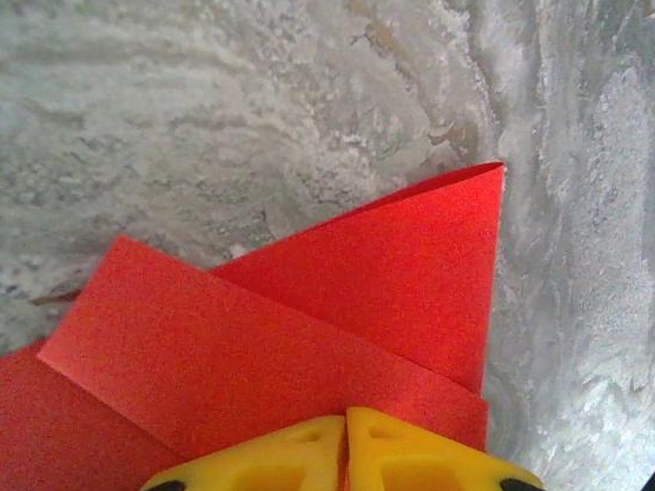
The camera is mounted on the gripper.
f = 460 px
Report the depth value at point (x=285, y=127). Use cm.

6.4 cm

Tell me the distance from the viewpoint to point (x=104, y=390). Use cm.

5.7 cm

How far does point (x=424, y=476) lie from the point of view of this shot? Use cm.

6.9 cm

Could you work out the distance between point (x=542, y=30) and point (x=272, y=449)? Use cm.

9.6 cm

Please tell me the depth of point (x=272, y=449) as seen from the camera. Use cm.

7.1 cm

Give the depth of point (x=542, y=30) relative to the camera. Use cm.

9.5 cm

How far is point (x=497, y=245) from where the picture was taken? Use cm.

10.9 cm

